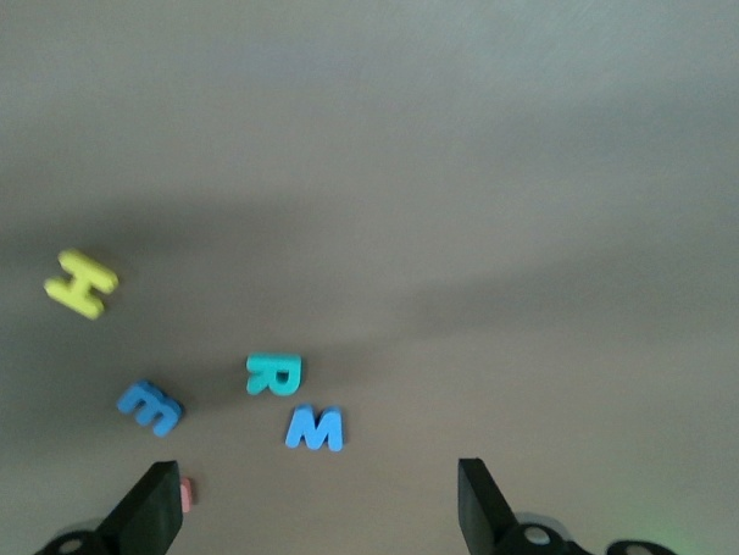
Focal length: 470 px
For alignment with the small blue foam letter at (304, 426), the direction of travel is left.
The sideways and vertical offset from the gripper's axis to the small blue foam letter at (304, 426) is 1.9 cm left and 4.5 cm down.
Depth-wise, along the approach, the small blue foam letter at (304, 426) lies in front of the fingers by 14.6 cm.
